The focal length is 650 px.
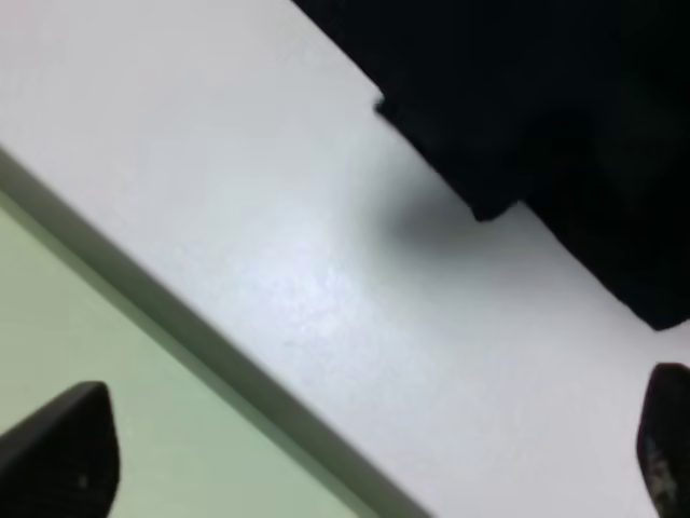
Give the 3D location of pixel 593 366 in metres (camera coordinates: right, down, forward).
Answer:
(0.071, 0.032, 0.189)

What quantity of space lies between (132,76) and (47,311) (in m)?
0.090

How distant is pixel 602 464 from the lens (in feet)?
0.637

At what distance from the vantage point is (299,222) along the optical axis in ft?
0.677

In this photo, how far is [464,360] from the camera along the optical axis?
20.0 centimetres

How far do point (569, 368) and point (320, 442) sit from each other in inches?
3.29

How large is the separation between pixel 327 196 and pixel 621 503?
0.126 meters

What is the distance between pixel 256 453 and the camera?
22.3cm

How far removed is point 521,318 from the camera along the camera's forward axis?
0.192 metres

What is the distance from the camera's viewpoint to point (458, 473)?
208mm

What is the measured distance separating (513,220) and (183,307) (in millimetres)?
113

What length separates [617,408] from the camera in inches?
7.47

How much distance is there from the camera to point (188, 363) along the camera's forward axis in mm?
225

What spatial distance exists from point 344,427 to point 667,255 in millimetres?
110

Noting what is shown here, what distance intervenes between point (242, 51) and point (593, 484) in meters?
0.167

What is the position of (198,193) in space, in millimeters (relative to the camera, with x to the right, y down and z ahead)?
(-47, -20, 214)

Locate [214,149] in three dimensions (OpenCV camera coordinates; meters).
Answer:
(-0.042, -0.034, 0.210)

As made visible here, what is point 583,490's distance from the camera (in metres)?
0.197
